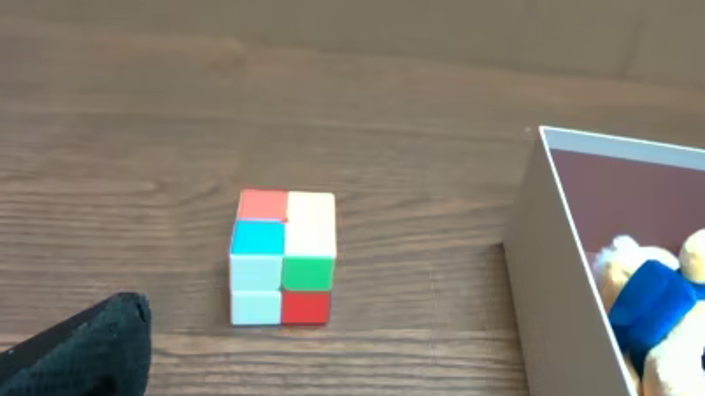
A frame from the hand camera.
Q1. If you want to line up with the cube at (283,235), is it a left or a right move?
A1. left

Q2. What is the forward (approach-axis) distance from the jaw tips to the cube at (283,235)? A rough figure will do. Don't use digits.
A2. sixteen centimetres

